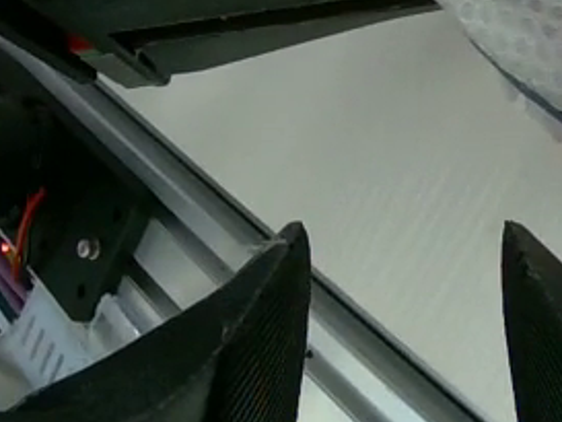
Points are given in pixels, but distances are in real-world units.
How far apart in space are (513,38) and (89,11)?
0.075 m

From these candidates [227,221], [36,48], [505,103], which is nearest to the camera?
[36,48]

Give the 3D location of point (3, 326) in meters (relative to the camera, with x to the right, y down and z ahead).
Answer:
(-0.141, 0.058, 0.451)

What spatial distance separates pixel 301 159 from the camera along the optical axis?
0.320 m

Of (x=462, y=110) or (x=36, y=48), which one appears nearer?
(x=36, y=48)

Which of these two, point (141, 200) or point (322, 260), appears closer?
point (322, 260)

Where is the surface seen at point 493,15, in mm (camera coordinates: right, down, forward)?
(39, -36, 142)

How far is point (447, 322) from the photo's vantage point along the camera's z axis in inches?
10.48

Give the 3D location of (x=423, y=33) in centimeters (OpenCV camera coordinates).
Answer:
(5.1, -6.4, 28.4)

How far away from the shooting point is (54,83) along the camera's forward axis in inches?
17.35

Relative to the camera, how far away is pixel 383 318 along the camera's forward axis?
0.935ft

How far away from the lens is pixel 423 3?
5.84 inches

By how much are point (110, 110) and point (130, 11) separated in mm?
275

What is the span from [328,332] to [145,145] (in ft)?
0.462

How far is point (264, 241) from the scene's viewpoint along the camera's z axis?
33.1cm

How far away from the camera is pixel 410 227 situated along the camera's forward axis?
0.281 meters

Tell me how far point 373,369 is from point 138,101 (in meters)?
0.184

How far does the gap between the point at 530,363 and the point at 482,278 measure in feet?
0.496

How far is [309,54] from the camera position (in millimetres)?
323

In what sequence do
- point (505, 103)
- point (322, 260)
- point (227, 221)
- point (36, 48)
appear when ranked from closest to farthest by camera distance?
point (36, 48) → point (505, 103) → point (322, 260) → point (227, 221)

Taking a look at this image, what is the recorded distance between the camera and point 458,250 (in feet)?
0.873

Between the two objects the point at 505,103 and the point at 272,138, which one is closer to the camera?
the point at 505,103

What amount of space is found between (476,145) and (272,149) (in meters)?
0.096
